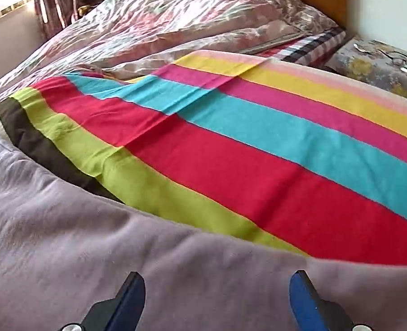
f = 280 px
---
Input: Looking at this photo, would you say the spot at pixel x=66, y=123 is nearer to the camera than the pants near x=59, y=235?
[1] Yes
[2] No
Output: [2]
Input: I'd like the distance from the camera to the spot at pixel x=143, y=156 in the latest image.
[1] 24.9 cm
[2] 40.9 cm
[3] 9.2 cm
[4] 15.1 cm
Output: [1]
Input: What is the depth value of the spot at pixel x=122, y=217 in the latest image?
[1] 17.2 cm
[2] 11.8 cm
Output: [1]
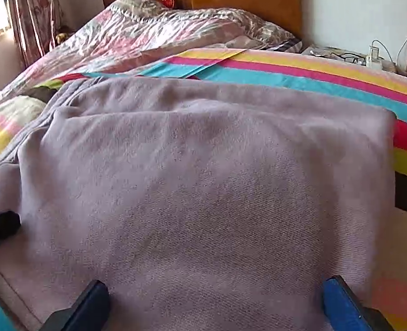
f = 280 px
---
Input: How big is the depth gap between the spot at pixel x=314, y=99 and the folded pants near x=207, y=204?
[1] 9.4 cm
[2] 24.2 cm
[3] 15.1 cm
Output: [1]
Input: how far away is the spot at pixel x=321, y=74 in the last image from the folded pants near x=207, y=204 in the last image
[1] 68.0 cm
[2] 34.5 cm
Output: [2]
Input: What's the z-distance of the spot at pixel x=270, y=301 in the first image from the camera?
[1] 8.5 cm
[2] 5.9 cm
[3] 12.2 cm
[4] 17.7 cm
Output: [3]
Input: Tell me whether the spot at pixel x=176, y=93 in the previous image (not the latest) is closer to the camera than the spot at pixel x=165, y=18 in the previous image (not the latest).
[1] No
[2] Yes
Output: [2]
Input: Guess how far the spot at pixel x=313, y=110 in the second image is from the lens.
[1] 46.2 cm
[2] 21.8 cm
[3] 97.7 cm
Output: [2]
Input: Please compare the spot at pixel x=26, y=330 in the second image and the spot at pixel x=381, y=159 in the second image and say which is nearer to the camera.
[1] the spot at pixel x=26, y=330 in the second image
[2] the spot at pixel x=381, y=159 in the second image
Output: [1]
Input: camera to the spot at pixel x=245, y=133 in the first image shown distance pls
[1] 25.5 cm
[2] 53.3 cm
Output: [1]
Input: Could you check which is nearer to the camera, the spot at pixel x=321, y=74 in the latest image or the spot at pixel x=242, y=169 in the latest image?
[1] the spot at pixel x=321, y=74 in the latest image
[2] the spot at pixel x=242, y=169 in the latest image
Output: [2]
